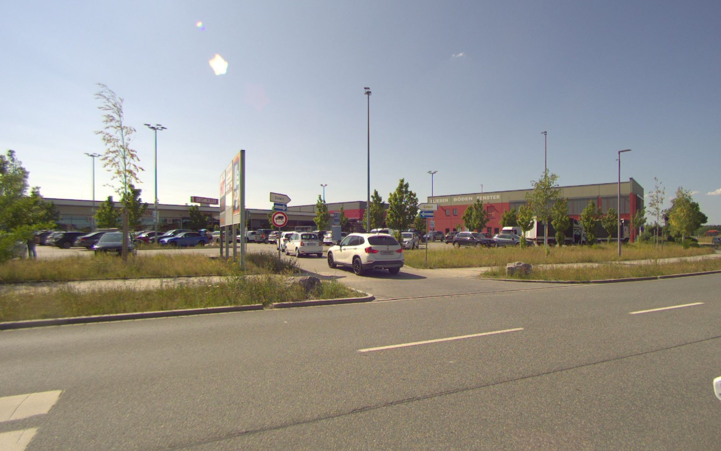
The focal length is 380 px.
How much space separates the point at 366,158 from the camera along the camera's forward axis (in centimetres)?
2525

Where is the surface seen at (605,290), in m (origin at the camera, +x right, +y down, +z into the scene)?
(6.78, 1.74, 10.43)

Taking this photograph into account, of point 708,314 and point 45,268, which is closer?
point 708,314

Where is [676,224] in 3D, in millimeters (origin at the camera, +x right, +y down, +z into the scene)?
(36465, -95, 43565)

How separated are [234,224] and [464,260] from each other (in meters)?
10.9

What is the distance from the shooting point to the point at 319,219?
157 feet

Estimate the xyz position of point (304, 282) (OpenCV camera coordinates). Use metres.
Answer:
(-1.40, 1.39, 9.57)

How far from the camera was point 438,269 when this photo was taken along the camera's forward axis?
15738mm

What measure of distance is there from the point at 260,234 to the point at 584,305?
44.4 m

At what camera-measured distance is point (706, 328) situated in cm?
603

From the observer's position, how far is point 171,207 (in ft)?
243

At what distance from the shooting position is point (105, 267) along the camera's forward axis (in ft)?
41.5

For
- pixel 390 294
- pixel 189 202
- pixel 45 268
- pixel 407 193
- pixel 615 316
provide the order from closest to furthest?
1. pixel 615 316
2. pixel 390 294
3. pixel 45 268
4. pixel 407 193
5. pixel 189 202

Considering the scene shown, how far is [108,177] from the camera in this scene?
14222 millimetres

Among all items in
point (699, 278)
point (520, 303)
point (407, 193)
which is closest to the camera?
point (520, 303)

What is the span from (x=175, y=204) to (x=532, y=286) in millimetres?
70807

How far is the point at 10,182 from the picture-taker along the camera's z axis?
11828 millimetres

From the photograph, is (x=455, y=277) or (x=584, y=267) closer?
(x=455, y=277)

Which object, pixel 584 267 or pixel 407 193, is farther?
pixel 407 193

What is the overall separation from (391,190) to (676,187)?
39.0m

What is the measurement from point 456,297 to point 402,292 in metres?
1.49

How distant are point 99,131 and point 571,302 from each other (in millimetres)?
15916

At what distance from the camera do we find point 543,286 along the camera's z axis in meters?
11.6
